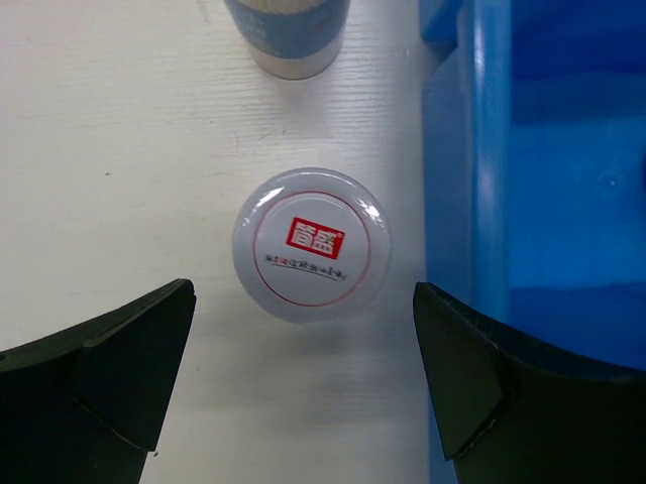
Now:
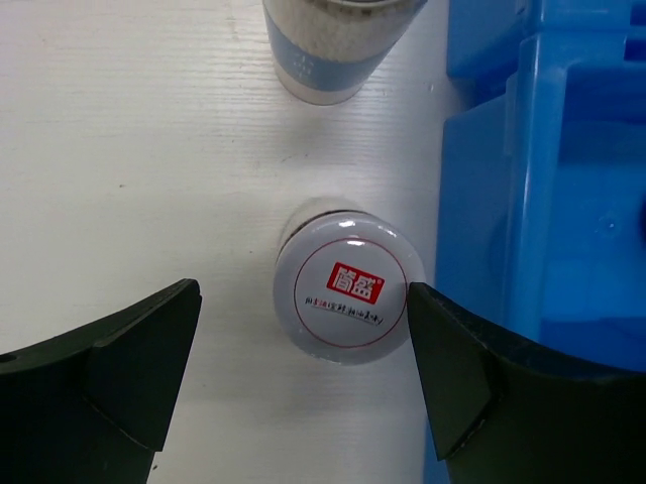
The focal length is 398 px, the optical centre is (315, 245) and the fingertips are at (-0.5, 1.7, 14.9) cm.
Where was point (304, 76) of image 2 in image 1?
[262, 41]
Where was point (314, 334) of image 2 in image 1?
[278, 294]
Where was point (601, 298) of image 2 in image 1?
[605, 264]
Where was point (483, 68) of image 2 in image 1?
[449, 22]
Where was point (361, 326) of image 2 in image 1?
[325, 282]
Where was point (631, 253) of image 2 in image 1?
[636, 212]
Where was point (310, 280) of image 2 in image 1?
[269, 237]
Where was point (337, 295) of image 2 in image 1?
[297, 252]
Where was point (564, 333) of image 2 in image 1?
[565, 301]
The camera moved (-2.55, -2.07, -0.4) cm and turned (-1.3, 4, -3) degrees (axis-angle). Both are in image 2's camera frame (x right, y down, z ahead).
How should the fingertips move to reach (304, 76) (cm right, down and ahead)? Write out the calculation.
Match in image 1: (262, 41)
Lens distortion: small
With the camera's turn undone = (262, 41) rotated by (1.3, -4, 3) degrees = (244, 24)
Shift in x = 244 − 304 = -60 px
Pixels from centre = 244 − 315 = -71 px
Depth = (focal length × move right − pixels from centre × move ahead) / shift = (398 × (-2.55) − (-71) × (-0.4)) / (-60) = (-1014.9 − 28.4) / (-60) = -1043.3 / (-60) = 17.4 cm
Right of the camera = (x − centre x) × depth / focal length = (304 − 315) × 17.4 / 398 = -0.5 cm
Down from the camera = (y − centre y) × depth / focal length = (76 − 245) × 17.4 / 398 = -7.4 cm
Offset = (right, down, depth) − fingertips = (-0.5, -7.4, 17.4) − (-0.5, 1.7, 14.9) = (0.0, -9.1, 2.5) cm
If I closed now, would that point be between the fingertips? no
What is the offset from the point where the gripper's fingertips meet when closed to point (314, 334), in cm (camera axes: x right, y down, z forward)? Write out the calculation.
Match in image 1: (278, 294)
Lens distortion: small
With the camera's turn undone = (278, 294) rotated by (1.3, -4, 3) degrees = (248, 283)
Shift in x = 248 − 314 = -66 px
Pixels from centre = 248 − 315 = -67 px
Depth = (focal length × move right − pixels from centre × move ahead) / shift = (398 × (-2.55) − (-67) × (-0.4)) / (-66) = (-1014.9 − 26.8) / (-66) = -1041.7 / (-66) = 15.8 cm
Right of the camera = (x − centre x) × depth / focal length = (314 − 315) × 15.8 / 398 = 0.0 cm
Down from the camera = (y − centre y) × depth / focal length = (334 − 245) × 15.8 / 398 = 3.5 cm
Offset = (right, down, depth) − fingertips = (0.0, 3.5, 15.8) − (-0.5, 1.7, 14.9) = (0.5, 1.8, 0.9) cm
If I closed now, would that point be between the fingertips? no
